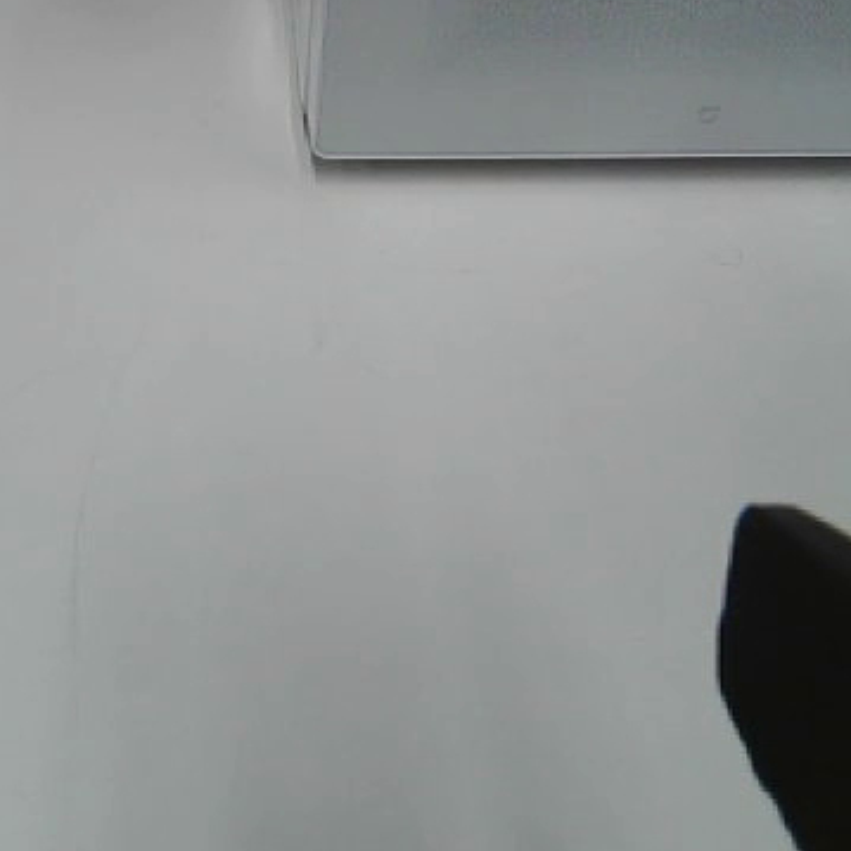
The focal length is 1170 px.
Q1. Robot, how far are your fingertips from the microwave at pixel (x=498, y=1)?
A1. 39.0 cm

